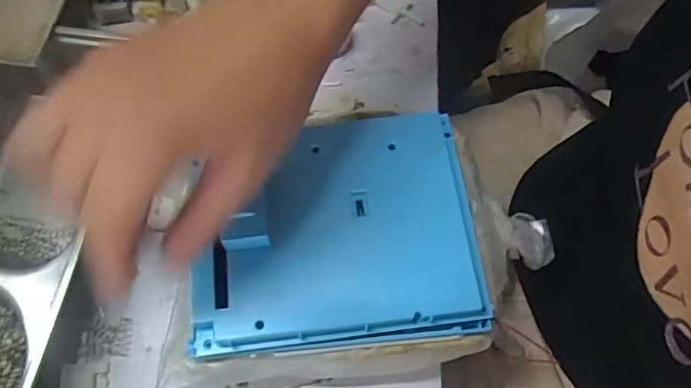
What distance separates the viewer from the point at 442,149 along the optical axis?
0.320 meters

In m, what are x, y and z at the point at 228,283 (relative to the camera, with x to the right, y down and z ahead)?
(-0.061, 0.047, 0.274)

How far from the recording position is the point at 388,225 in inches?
11.66

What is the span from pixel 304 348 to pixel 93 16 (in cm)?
30.5

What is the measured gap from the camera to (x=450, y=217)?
0.305m

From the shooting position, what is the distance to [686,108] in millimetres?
208

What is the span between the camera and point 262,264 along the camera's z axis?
28.1 centimetres

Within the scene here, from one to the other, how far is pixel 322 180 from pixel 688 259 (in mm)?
179

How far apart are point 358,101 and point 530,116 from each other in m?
0.172

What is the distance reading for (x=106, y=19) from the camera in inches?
16.15

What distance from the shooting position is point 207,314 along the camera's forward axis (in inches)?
10.55

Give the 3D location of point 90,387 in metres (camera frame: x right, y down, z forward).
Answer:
(-0.148, 0.113, 0.306)

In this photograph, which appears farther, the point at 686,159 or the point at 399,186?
the point at 399,186

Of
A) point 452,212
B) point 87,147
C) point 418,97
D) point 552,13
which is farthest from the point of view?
point 552,13

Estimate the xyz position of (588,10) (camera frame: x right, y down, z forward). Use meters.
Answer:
(0.331, -0.250, 0.717)

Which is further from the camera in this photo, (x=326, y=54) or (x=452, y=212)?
(x=452, y=212)

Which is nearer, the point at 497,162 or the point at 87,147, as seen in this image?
the point at 87,147

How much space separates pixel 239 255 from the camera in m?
0.280

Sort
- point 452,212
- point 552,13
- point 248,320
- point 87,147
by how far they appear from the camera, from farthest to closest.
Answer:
1. point 552,13
2. point 452,212
3. point 248,320
4. point 87,147

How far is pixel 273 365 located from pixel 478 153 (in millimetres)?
245

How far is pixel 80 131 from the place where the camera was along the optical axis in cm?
20.3

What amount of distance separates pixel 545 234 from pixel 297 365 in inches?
6.42

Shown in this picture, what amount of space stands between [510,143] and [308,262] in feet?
0.771
